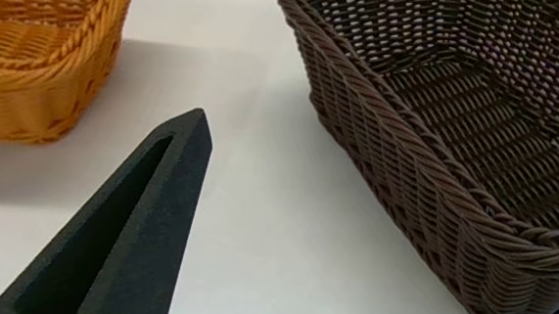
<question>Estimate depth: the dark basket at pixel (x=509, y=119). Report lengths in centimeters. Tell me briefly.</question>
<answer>The distance from the camera to the dark basket at pixel (x=509, y=119) is 42.9 cm.</answer>
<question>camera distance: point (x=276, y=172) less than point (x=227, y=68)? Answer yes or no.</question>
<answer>Yes.</answer>
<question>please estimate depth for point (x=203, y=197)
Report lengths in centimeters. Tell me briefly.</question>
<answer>Point (x=203, y=197) lies at roughly 39.9 cm from the camera.</answer>
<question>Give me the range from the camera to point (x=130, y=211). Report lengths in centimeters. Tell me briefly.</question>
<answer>From where the picture was taken, point (x=130, y=211) is about 10.2 cm away.</answer>
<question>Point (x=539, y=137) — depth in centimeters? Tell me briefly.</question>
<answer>The camera sees point (x=539, y=137) at a depth of 41.2 cm.</answer>
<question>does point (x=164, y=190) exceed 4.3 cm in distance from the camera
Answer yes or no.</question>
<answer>Yes.</answer>
